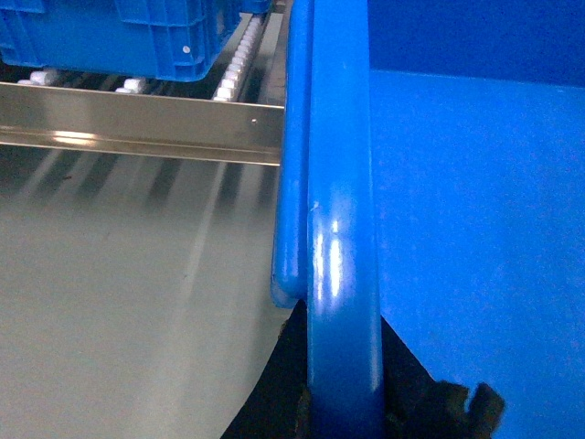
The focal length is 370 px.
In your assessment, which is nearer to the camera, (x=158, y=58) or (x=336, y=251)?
(x=336, y=251)

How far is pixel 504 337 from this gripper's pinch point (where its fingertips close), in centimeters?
17.8

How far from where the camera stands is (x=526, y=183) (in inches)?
10.36

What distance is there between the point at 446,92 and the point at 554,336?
0.188m

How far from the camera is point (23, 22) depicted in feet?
1.691

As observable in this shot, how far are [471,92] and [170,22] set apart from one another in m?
0.447

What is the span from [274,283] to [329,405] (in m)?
0.029

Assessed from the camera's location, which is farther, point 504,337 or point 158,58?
point 158,58

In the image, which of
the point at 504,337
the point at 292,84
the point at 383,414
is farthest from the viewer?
the point at 504,337

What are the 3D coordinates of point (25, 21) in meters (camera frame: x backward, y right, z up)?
(-0.517, -0.387, 0.293)

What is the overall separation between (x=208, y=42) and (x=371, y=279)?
65.5cm

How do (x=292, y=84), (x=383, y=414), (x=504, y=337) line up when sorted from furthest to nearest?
(x=504, y=337) → (x=292, y=84) → (x=383, y=414)

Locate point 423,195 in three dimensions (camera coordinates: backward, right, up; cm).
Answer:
(-25.5, 8.5, 2.3)

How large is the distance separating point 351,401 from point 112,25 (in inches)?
24.73

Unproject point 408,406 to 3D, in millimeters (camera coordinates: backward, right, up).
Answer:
(-64, 19, -31)

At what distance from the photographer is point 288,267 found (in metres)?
0.082

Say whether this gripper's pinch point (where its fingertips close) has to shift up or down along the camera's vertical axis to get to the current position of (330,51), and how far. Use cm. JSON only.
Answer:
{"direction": "up", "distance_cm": 6.6}

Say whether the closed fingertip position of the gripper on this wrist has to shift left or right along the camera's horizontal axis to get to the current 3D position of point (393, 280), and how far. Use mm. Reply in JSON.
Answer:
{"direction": "right", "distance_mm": 50}

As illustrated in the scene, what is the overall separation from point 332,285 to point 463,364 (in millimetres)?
183

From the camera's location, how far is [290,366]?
2.77 inches

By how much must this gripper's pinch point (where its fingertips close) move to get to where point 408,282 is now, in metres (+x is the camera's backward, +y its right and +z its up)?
(-0.135, 0.060, -0.011)

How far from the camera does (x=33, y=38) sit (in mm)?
529

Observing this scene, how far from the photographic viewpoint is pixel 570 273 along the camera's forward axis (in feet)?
0.809

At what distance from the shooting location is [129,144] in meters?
0.535

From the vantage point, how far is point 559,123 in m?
0.284

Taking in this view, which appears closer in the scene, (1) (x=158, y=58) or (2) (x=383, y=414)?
(2) (x=383, y=414)

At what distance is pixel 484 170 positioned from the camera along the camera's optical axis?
0.265m
